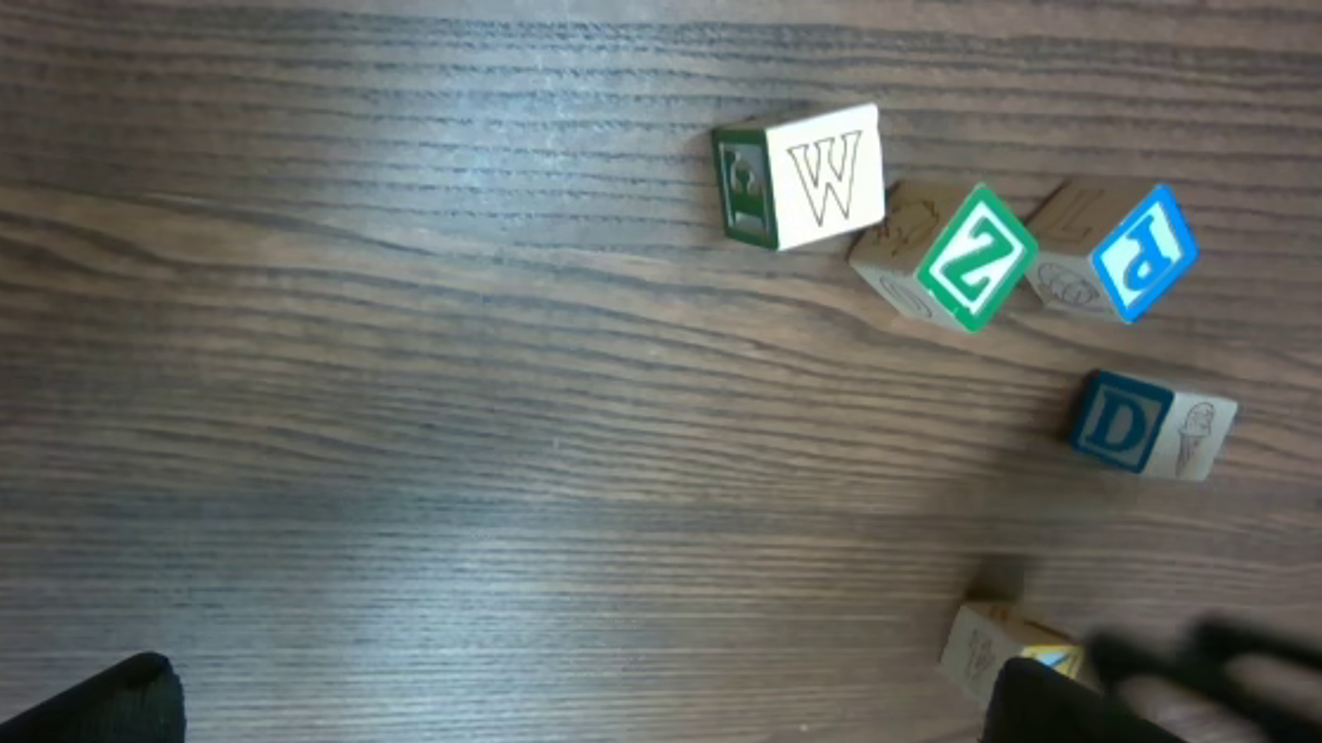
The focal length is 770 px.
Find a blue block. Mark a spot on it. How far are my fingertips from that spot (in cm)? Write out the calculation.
Where the fingertips would meet: pixel (564, 699), depth ≈ 9.5 cm
Blue block: pixel (1124, 410), depth ≈ 25.5 cm
Forward = object depth - fingertip depth = 25.5 - 9.5 = 16.0 cm
Right of the fingertips ≈ 18.6 cm
Down from the fingertips ≈ -3.9 cm
Distance = √(forward² + right² + down²) = √(16.0² + 18.6² + (-3.9)²) = 24.8 cm
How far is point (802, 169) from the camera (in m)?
0.184
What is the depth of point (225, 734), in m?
0.224
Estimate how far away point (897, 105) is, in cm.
21.7
